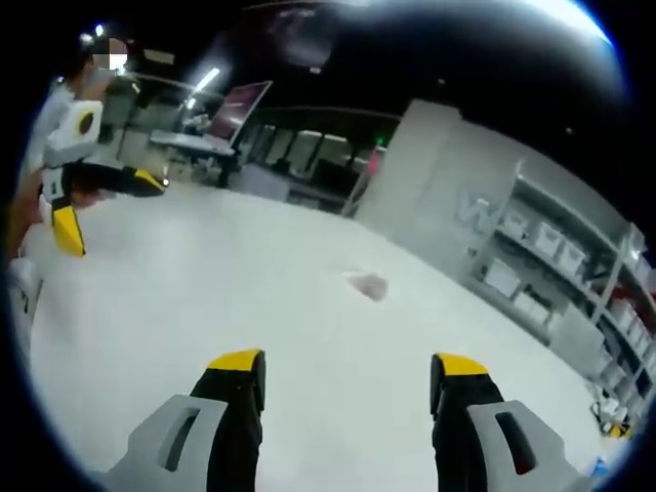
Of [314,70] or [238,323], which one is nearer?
[238,323]

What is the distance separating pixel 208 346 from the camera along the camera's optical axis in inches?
5.86

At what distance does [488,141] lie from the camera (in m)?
2.135

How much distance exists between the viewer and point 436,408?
0.072m

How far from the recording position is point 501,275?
1.810 meters

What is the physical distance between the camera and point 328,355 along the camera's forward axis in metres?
0.214

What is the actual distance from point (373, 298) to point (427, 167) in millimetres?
2552

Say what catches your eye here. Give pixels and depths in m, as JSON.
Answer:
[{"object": "resealable bag", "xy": [367, 286], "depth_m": 0.416}, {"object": "white tabletop", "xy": [205, 297], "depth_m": 0.198}]

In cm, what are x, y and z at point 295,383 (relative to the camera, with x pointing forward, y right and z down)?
(16.1, -4.1, 11.2)

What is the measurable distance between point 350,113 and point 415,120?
168.9 cm

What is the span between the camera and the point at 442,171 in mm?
2517

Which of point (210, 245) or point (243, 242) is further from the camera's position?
point (243, 242)

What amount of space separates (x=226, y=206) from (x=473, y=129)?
3155 millimetres

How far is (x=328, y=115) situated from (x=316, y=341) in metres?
4.576

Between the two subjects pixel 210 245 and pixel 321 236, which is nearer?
pixel 210 245

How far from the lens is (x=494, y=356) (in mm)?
367

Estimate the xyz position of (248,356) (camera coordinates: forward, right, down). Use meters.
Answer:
(0.088, -0.045, 0.048)

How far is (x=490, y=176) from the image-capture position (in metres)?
2.177
